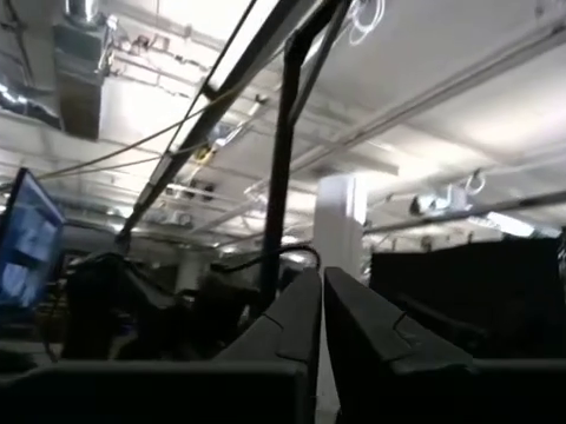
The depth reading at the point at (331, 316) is 0.09 metres.
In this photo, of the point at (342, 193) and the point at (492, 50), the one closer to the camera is the point at (492, 50).
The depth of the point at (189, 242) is 4.73 metres.
